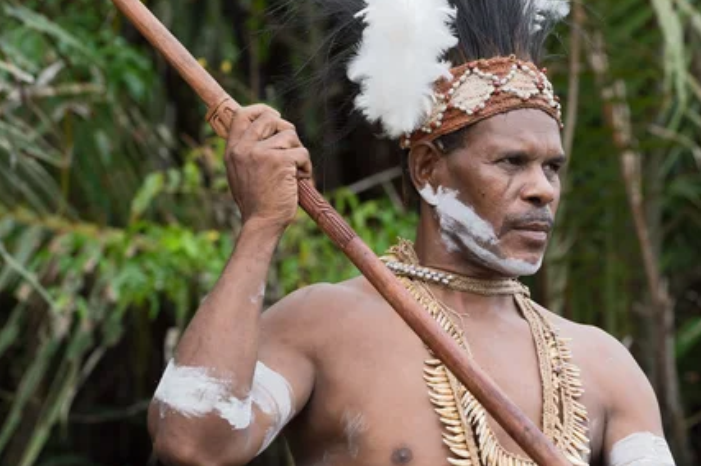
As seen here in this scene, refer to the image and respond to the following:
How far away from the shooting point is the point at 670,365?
30.9 ft

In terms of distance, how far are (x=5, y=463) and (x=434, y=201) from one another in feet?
17.8

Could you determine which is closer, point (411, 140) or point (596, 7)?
point (411, 140)

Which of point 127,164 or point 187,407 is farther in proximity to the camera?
point 127,164

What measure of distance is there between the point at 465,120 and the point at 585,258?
4.18m

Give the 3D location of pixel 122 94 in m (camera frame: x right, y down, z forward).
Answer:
(-0.72, -0.43, 10.12)

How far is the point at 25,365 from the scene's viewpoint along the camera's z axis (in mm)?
10521

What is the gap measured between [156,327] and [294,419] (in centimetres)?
588

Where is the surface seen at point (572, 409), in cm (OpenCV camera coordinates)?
(36, 28, 520)

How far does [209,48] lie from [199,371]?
690cm

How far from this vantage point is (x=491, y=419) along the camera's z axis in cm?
506

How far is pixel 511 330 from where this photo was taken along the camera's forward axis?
5.36 meters

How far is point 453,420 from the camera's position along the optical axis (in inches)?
197

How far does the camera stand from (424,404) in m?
5.01

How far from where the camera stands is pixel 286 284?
28.9 feet

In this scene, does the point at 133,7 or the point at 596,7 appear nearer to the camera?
the point at 133,7

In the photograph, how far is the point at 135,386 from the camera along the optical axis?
1121 cm

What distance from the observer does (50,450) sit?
11454 mm

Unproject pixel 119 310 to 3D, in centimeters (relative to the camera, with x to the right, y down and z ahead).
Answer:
(-63, 21, 884)

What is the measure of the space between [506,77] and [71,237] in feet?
12.6

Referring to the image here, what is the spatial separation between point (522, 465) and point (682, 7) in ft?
12.5
